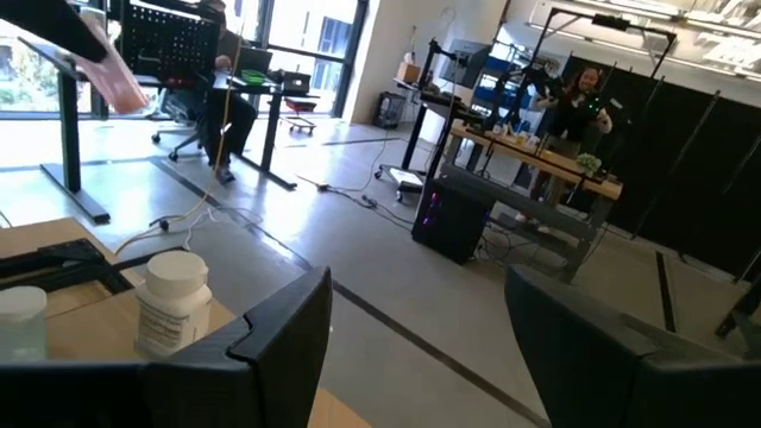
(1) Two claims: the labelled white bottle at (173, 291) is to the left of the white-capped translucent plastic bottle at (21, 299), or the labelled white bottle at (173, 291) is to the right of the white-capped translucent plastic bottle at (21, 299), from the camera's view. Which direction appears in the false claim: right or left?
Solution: left
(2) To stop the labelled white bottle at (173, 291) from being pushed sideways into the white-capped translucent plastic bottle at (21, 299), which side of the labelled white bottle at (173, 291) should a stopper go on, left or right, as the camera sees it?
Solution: left
